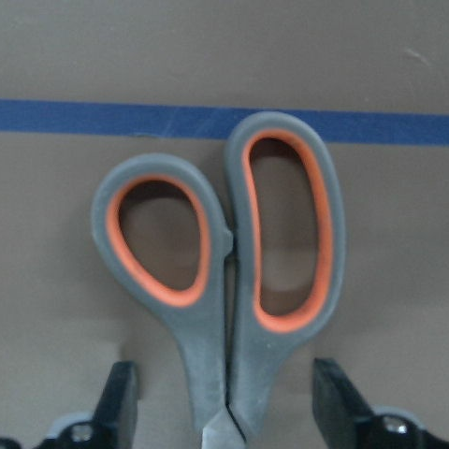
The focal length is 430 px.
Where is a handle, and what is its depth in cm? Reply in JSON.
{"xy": [265, 339], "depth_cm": 14.0}
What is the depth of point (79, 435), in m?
0.107
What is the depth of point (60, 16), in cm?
13.2
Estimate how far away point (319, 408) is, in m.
0.150
